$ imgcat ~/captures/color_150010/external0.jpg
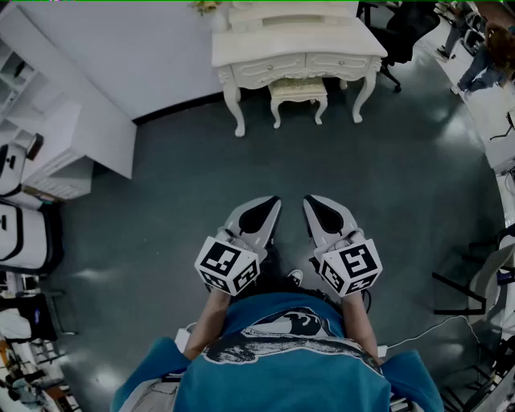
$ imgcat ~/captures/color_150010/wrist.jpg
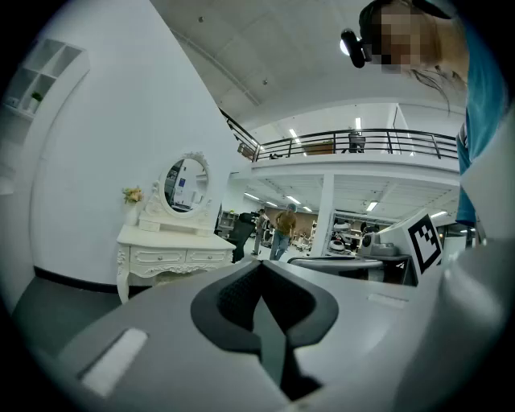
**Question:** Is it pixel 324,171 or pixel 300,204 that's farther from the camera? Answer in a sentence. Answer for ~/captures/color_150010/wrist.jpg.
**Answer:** Comparing pixel 324,171 with pixel 300,204, the object at greater depth is pixel 300,204.

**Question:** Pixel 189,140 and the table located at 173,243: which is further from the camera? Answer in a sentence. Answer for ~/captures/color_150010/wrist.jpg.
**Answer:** Depth comparison of pixel 189,140 and the table located at 173,243: the farther is pixel 189,140.

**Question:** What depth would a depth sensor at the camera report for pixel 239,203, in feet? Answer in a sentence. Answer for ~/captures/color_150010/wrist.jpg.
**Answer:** From the lens, pixel 239,203 is about 16.6 ft away.

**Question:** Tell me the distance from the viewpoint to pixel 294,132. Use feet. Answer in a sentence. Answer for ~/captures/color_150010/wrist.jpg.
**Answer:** As far as I can tell, pixel 294,132 is 15.0 ft from the camera.

